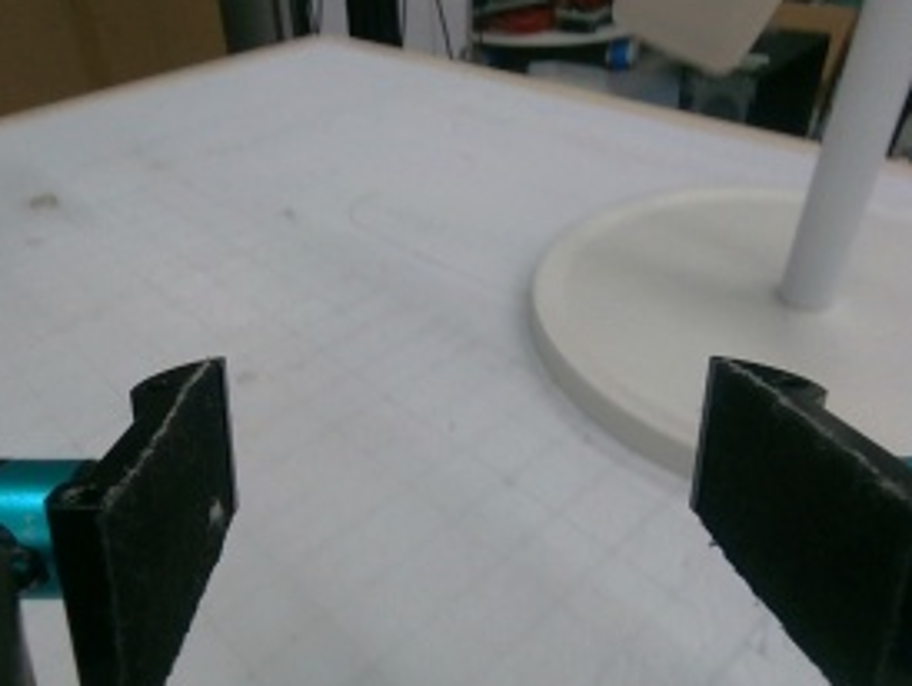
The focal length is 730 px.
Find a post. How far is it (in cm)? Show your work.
Pixel: (850, 144)
Endpoints: (827, 130), (887, 151)
Apparent span = sqrt((887 - 827)^2 + (151 - 130)^2) = 64 px
Real span: about 2.0 cm
Distance from the camera = focal length * real span / apparent span = 730 * 2.0 / 64 = 22.8 cm
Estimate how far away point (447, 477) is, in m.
0.23
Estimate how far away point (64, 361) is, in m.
0.29
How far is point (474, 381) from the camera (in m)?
0.27
